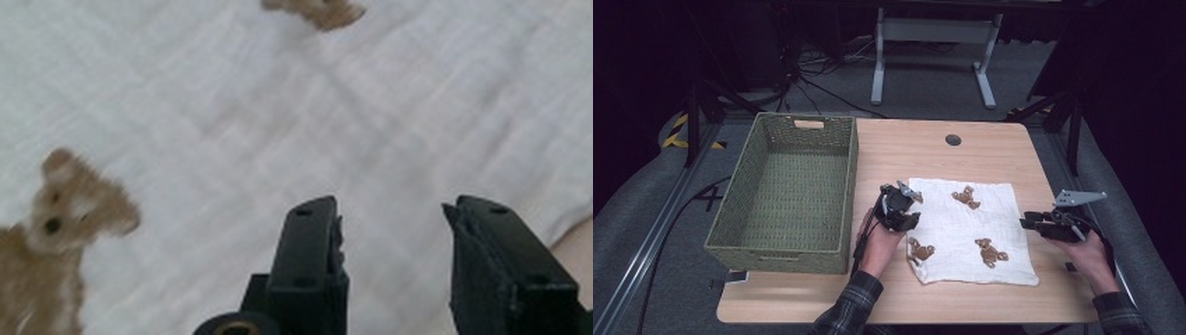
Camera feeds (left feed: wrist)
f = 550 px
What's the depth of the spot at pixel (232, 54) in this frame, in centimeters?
Approx. 20.0 cm.
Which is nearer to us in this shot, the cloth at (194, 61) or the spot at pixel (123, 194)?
The spot at pixel (123, 194).
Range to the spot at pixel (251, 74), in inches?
Approx. 7.7 in.
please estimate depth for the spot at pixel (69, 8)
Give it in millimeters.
Approx. 224 mm.
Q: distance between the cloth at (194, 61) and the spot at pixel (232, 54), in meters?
Approx. 0.014 m.
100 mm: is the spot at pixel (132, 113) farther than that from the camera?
Yep.
